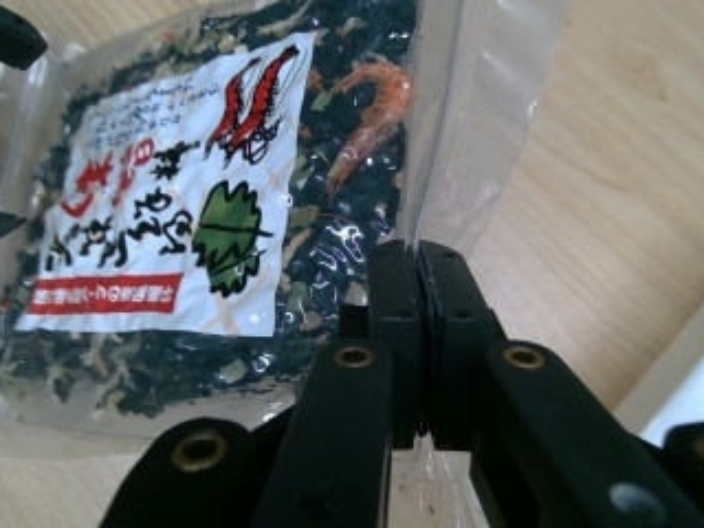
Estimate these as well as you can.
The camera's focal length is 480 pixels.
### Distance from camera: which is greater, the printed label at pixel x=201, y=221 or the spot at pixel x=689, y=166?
The spot at pixel x=689, y=166

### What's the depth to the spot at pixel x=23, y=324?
0.200 m

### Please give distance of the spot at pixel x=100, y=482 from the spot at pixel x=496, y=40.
0.275 m

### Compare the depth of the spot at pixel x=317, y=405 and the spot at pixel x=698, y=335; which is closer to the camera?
The spot at pixel x=317, y=405

